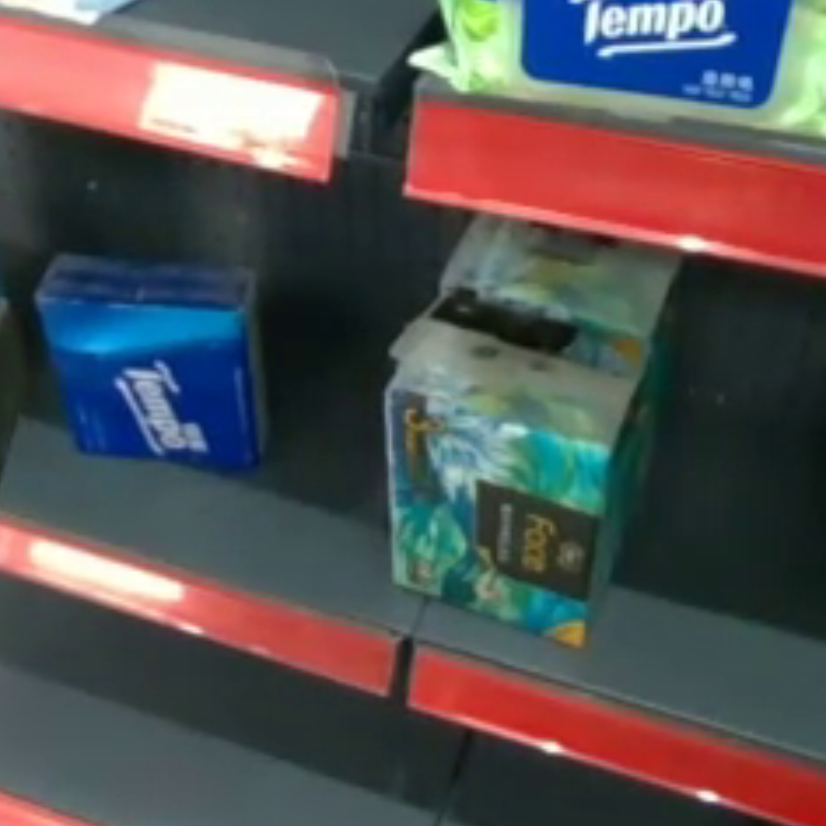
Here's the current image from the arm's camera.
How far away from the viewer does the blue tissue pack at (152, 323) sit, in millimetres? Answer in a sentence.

Along the camera's viewing axis, the blue tissue pack at (152, 323) is 773 millimetres out.

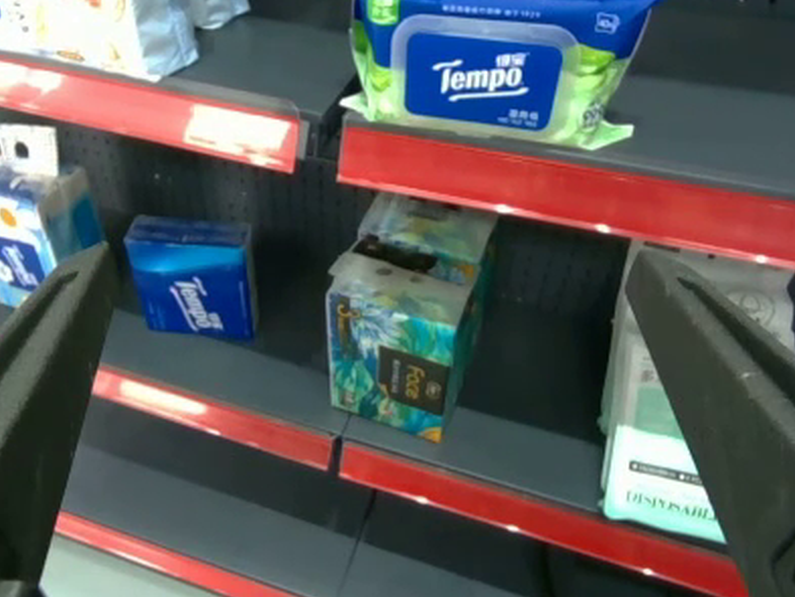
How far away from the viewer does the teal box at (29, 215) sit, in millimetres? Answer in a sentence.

Along the camera's viewing axis, the teal box at (29, 215) is 778 millimetres out.

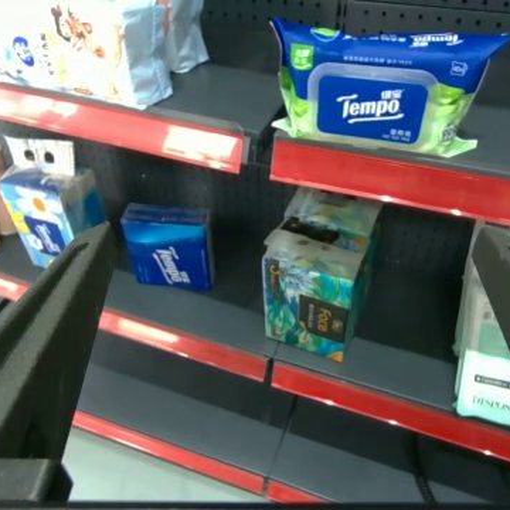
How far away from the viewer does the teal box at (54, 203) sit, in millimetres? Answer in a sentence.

Along the camera's viewing axis, the teal box at (54, 203) is 778 millimetres out.

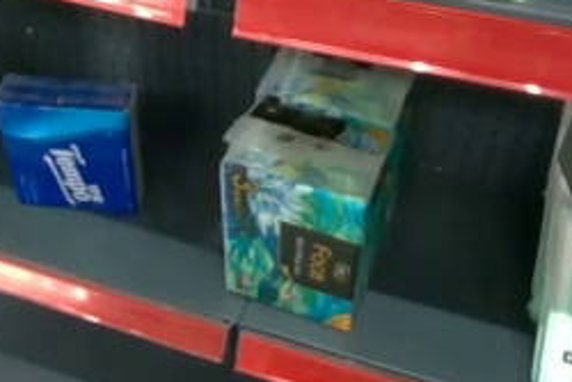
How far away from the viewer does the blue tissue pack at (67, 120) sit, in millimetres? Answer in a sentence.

Along the camera's viewing axis, the blue tissue pack at (67, 120) is 774 millimetres out.

